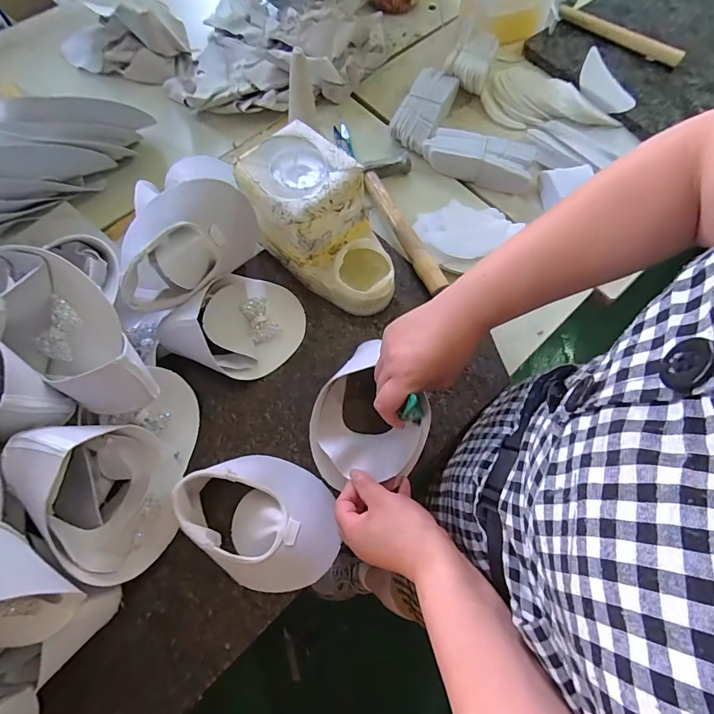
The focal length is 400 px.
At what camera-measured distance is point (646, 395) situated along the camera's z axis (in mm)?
181

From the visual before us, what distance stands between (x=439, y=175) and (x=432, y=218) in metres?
0.091

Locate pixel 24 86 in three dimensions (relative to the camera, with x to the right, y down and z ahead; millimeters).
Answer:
(-534, -435, 645)

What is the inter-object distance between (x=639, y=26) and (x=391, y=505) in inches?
34.80

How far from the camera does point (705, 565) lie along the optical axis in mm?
131

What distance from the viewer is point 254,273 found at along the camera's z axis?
526 millimetres

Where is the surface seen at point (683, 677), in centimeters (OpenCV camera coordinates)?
(10.0, 9.8, 12.3)

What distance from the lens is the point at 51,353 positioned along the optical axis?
359 millimetres

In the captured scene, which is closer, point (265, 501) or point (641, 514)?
point (641, 514)

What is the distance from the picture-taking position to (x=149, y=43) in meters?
0.623

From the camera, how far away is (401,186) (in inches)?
23.88

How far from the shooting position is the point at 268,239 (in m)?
0.501

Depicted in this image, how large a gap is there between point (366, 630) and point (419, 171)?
113.7 cm

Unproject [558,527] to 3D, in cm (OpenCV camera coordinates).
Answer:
(9.9, 8.4, 19.6)

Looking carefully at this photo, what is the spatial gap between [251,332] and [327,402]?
13.3 centimetres

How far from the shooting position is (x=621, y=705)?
0.463ft

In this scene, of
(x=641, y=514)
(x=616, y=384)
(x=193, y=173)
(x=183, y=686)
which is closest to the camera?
(x=641, y=514)

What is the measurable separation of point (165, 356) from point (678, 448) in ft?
1.488

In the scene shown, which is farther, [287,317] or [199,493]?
[287,317]

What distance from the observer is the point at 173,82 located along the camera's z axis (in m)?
0.630

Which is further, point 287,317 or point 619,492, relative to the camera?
point 287,317

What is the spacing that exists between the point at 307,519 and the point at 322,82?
2.025 feet

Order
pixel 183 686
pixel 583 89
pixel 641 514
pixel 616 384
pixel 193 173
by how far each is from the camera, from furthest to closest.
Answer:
1. pixel 583 89
2. pixel 193 173
3. pixel 183 686
4. pixel 616 384
5. pixel 641 514
